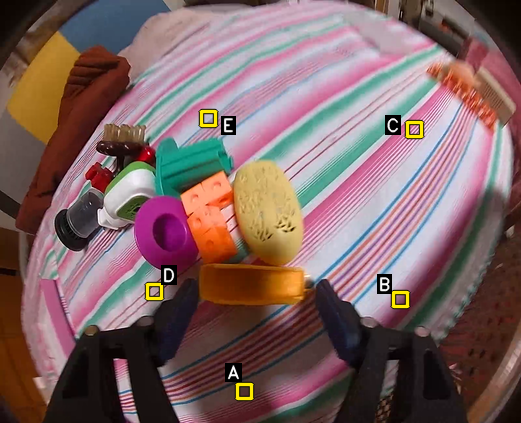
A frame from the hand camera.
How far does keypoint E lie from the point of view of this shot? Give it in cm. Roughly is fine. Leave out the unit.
18
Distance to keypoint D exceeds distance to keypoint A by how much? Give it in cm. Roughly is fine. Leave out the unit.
3
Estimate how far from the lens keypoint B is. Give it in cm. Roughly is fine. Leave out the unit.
10
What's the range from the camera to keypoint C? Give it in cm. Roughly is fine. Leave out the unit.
12
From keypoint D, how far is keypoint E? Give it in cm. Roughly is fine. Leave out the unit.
17
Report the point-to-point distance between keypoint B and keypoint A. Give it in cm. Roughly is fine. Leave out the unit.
13
